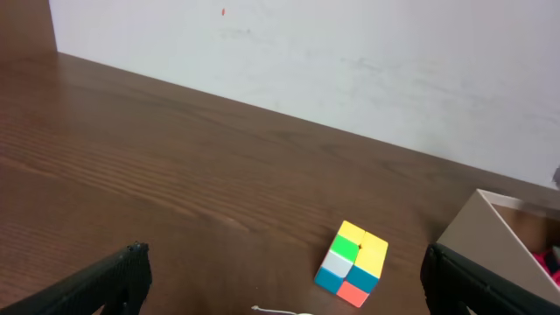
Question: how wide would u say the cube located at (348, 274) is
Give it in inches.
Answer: 1.9 in

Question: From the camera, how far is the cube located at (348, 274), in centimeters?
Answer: 26.0 cm

